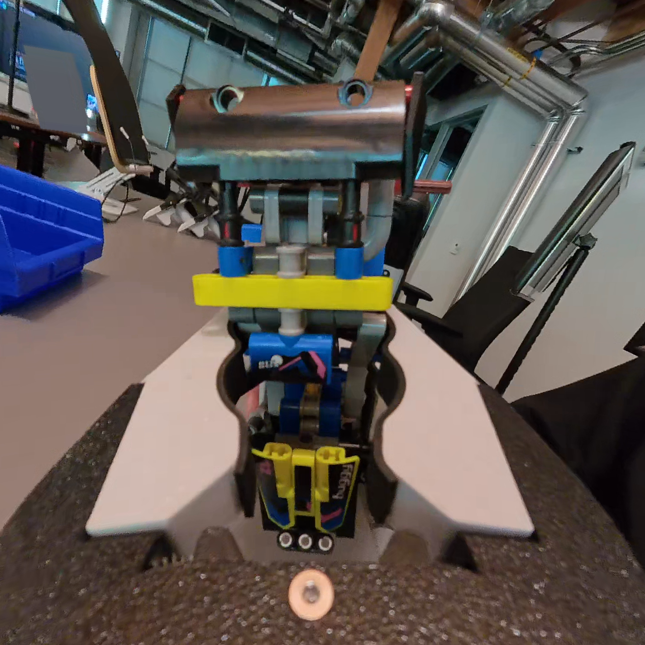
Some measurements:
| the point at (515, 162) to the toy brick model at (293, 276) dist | 441 centimetres |
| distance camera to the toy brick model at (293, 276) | 10 centimetres |
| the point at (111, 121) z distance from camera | 93 centimetres |
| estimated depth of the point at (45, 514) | 6 centimetres |
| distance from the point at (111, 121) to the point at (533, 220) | 366 centimetres |
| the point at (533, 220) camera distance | 355 centimetres |
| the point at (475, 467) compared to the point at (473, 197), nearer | the point at (475, 467) |
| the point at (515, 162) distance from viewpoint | 377 centimetres |
